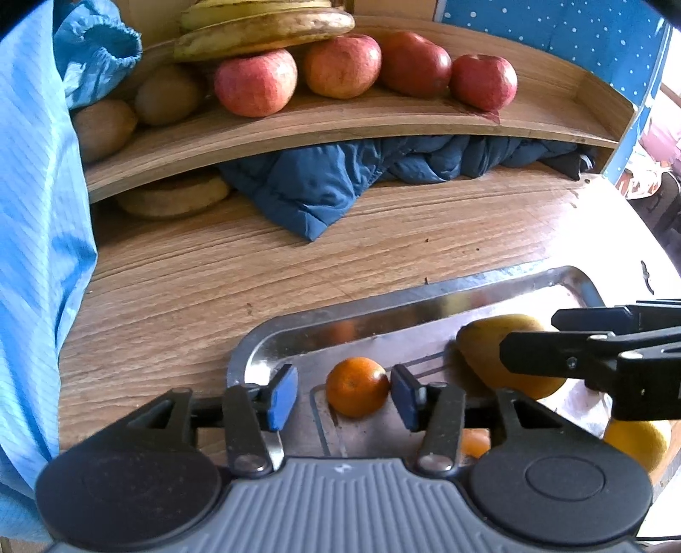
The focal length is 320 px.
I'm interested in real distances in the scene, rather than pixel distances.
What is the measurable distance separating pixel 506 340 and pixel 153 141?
27.3cm

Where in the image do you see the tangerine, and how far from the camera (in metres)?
(356,386), 0.149 metres

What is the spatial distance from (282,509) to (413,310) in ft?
0.53

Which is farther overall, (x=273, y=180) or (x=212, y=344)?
(x=273, y=180)

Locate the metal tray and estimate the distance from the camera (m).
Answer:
(425,293), 0.196 m

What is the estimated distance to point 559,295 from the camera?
218 millimetres

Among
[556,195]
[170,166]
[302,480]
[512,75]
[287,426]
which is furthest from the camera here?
[556,195]

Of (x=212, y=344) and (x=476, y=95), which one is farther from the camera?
(x=476, y=95)

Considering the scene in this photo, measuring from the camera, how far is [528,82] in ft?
0.97

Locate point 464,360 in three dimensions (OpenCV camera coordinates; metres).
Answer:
(0.077, 0.043, 0.188)

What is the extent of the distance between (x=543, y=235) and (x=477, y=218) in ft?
0.24

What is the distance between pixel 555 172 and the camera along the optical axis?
319 mm

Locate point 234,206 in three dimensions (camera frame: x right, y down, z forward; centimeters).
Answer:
(-9.1, -7.3, 24.6)

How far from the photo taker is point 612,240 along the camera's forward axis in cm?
26.4

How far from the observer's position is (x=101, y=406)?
15.3 centimetres

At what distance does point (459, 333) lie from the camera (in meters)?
0.18

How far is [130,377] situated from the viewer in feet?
0.55

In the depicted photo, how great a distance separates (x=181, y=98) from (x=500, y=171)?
1.055ft

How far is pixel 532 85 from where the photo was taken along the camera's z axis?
300 millimetres
